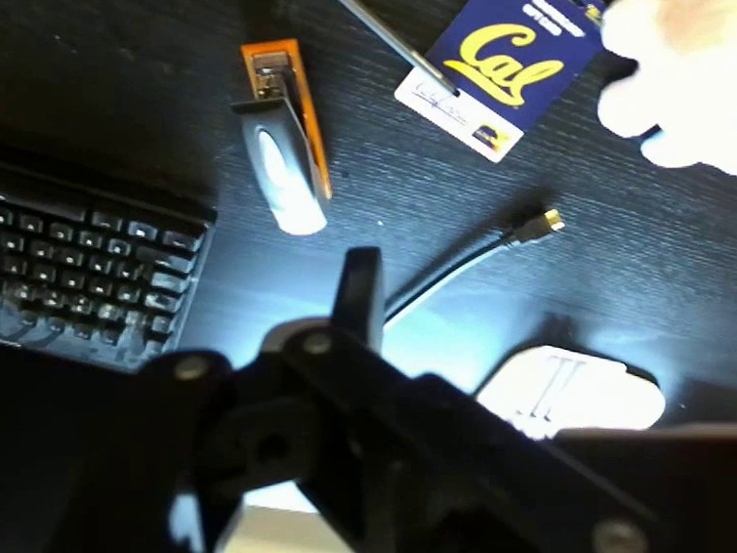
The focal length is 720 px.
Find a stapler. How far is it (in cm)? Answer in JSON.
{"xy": [279, 114], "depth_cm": 40.1}
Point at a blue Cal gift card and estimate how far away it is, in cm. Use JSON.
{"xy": [517, 46], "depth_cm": 47.3}
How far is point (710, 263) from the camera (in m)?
0.607
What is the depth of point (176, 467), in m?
0.088
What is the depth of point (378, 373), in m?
0.105
